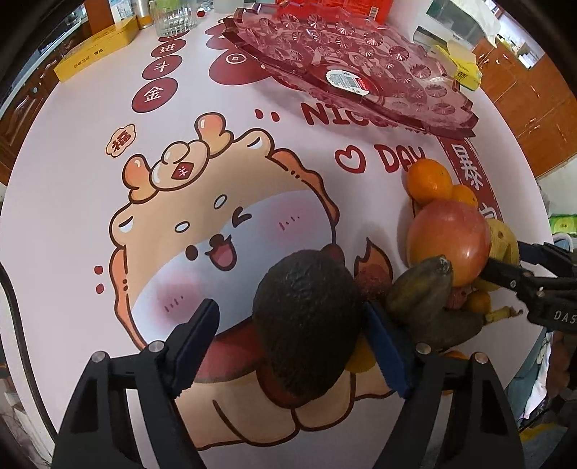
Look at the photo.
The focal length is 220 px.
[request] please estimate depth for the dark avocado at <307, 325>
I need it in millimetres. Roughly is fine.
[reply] It's 86 mm away.
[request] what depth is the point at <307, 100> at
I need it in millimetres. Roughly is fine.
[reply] I'd say 186 mm.
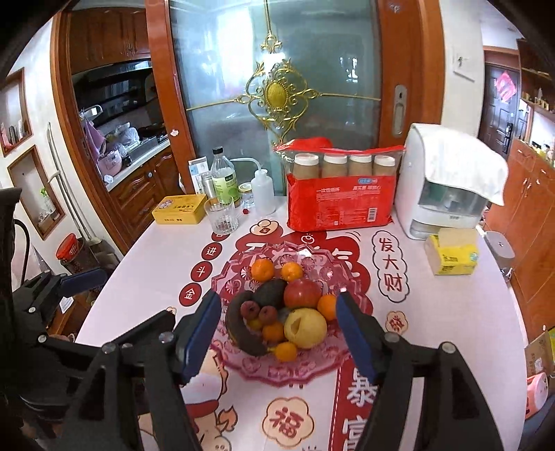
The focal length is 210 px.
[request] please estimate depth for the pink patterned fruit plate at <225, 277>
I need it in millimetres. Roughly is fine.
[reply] It's 390 mm away.
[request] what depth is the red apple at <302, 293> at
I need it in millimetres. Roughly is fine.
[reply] I'd say 350 mm.
